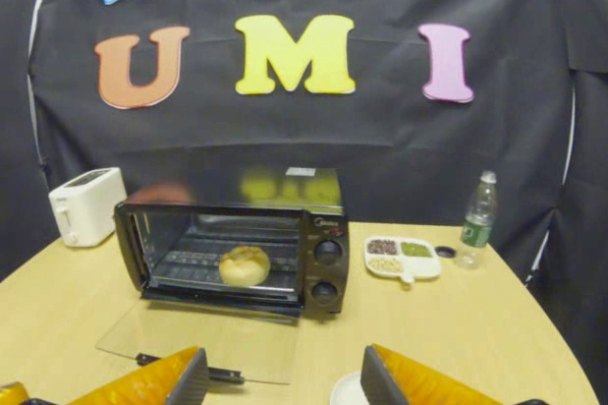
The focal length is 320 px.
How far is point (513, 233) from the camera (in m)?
0.89
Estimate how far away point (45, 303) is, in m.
0.49
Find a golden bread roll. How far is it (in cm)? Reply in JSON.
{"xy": [246, 261], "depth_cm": 52.5}
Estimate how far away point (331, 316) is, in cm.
48.8
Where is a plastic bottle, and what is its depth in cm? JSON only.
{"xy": [481, 207], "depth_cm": 53.8}
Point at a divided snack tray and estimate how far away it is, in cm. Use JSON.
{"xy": [398, 257], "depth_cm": 61.1}
